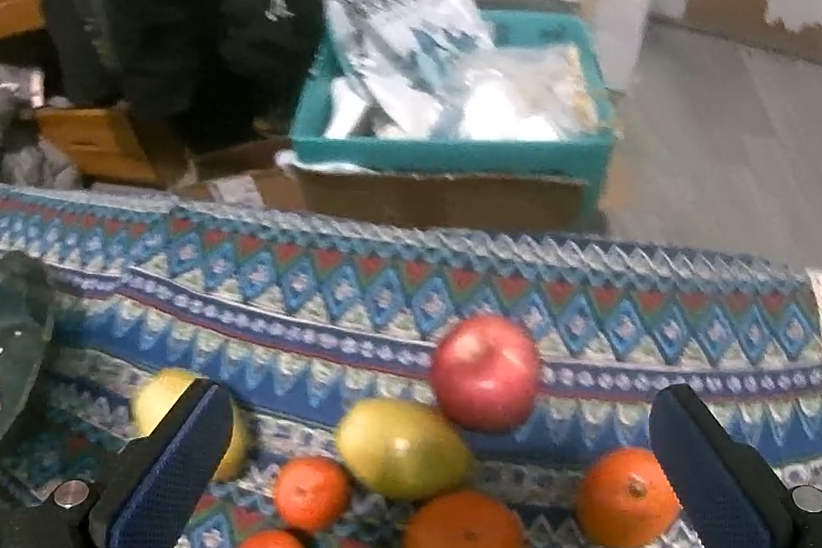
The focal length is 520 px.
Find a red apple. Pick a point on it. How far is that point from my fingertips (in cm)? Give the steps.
Where the fingertips would meet: pixel (444, 386), depth: about 12.9 cm
Red apple: pixel (486, 366), depth: about 29.3 cm
Ahead = object depth - fingertip depth = 29.3 - 12.9 = 16.4 cm
Right of the fingertips: about 2.6 cm
Down from the fingertips: about 3.4 cm
Total distance = sqrt(ahead^2 + right^2 + down^2) = sqrt(16.4^2 + 2.6^2 + 3.4^2) = 16.9 cm
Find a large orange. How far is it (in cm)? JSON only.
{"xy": [463, 542], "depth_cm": 23.5}
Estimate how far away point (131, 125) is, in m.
0.84
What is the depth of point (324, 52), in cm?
61.7
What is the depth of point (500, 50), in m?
0.51
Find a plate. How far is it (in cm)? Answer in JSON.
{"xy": [10, 321], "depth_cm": 38.1}
